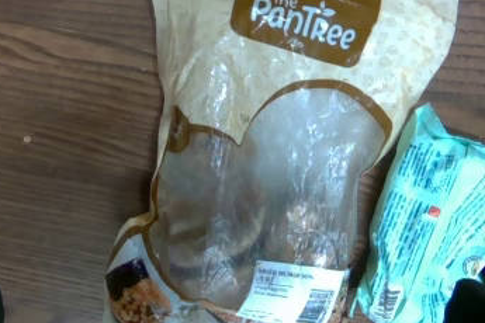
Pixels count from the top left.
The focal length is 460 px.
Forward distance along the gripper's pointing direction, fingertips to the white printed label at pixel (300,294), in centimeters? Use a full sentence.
The approach depth from the fingertips to the white printed label at pixel (300,294) is about 10.2 cm.
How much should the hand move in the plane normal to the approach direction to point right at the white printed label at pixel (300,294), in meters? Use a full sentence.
The alignment correction needed for the white printed label at pixel (300,294) in the gripper frame is 0.043 m to the right and 0.099 m down.
